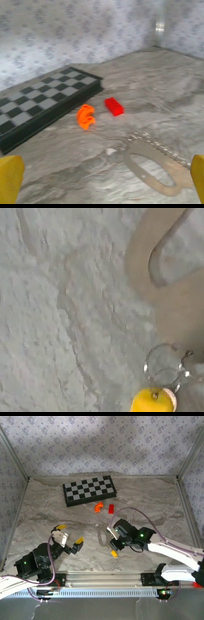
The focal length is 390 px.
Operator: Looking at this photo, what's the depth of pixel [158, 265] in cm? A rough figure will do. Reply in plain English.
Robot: Approximately 21 cm.
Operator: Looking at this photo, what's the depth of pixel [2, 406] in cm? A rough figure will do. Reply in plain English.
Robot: Approximately 23 cm.
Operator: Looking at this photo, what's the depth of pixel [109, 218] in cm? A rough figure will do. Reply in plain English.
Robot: Approximately 22 cm.
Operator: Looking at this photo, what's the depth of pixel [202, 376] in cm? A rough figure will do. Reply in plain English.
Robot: Approximately 20 cm.
